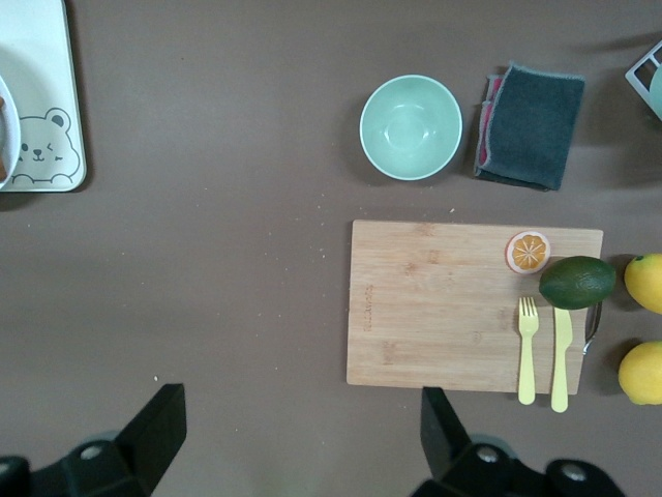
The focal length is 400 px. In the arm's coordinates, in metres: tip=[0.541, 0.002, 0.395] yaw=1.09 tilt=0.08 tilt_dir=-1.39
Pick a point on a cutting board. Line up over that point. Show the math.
Cutting board: pixel (435, 290)
Spot straight below the gripper: (341, 246)
Gap right in the picture ≈ 0.129 m
Gap up in the picture ≈ -0.059 m
Picture right, in the arm's axes = (cos(yaw), sin(yaw)) = (cos(1.09), sin(1.09)) = (0.462, 0.887)
Picture up, in the arm's axes = (-sin(yaw), cos(yaw)) = (-0.887, 0.462)
Move = gap right * picture right + gap up * picture up = 0.129 * (0.462, 0.887) + (-0.059) * (-0.887, 0.462) = (0.112, 0.087) m
Target = tip + move = (0.541, 0.002) + (0.112, 0.087) = (0.653, 0.089) m
Length of the move = sqrt(0.112^2 + 0.087^2) = 0.142 m
Already lined up (within 0.02 m)? 0.142 >= 0.02, so no
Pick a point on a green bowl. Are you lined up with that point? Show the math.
Green bowl: pixel (410, 128)
Spot straight below the gripper: (341, 246)
Gap right in the picture ≈ 0.090 m
Gap up in the picture ≈ 0.153 m
Picture right, in the arm's axes = (cos(yaw), sin(yaw)) = (cos(1.09), sin(1.09)) = (0.462, 0.887)
Picture up, in the arm's axes = (-sin(yaw), cos(yaw)) = (-0.887, 0.462)
Move = gap right * picture right + gap up * picture up = 0.090 * (0.462, 0.887) + 0.153 * (-0.887, 0.462) = (-0.094, 0.151) m
Target = tip + move = (0.541, 0.002) + (-0.094, 0.151) = (0.447, 0.153) m
Length of the move = sqrt((-0.094)^2 + 0.151^2) = 0.178 m
Lined up (within 0.02 m)? 0.178 >= 0.02, so no
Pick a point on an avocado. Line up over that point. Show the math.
Avocado: pixel (575, 282)
Spot straight below the gripper: (341, 246)
Gap right in the picture ≈ 0.284 m
Gap up in the picture ≈ -0.034 m
Picture right, in the arm's axes = (cos(yaw), sin(yaw)) = (cos(1.09), sin(1.09)) = (0.462, 0.887)
Picture up, in the arm's axes = (-sin(yaw), cos(yaw)) = (-0.887, 0.462)
Move = gap right * picture right + gap up * picture up = 0.284 * (0.462, 0.887) + (-0.034) * (-0.887, 0.462) = (0.161, 0.236) m
Target = tip + move = (0.541, 0.002) + (0.161, 0.236) = (0.702, 0.238) m
Length of the move = sqrt(0.161^2 + 0.236^2) = 0.286 m
Already lined up (within 0.02 m)? 0.286 >= 0.02, so no
